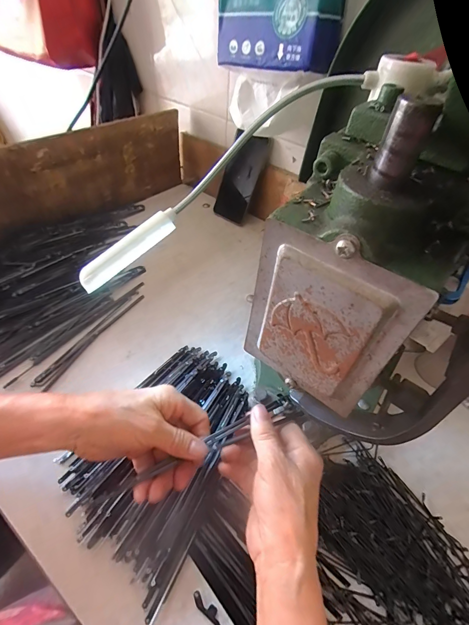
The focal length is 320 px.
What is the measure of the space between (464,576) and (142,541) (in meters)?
0.28

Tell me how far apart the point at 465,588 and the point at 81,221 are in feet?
2.27

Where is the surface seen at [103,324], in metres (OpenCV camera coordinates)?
(-0.181, 0.017, 0.439)

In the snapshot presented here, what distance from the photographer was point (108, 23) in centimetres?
58.3

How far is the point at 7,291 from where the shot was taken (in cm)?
43.5

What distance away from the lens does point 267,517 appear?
0.714ft

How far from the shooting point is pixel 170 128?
0.66 meters

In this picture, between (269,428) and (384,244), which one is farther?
(269,428)

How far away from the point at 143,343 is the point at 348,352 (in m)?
0.31

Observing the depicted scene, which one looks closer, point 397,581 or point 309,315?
point 309,315

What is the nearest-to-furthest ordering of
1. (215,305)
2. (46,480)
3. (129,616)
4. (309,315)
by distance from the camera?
(309,315), (129,616), (46,480), (215,305)

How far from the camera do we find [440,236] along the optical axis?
16.2cm

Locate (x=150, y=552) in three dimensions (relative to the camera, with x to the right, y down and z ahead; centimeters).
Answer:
(-7.1, 20.3, 26.8)

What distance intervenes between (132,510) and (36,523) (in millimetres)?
83

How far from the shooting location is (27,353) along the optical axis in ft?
1.30

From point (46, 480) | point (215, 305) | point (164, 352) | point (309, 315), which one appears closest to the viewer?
point (309, 315)

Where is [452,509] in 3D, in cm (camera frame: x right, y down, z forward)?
(21.9, 19.8, 31.8)

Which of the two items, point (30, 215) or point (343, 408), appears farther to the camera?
point (30, 215)

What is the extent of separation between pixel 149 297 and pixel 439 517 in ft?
1.43

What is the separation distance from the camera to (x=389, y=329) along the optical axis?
0.16 m

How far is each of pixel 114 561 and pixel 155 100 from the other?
0.83m

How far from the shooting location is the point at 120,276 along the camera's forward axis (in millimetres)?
496

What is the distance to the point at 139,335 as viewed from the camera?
438mm
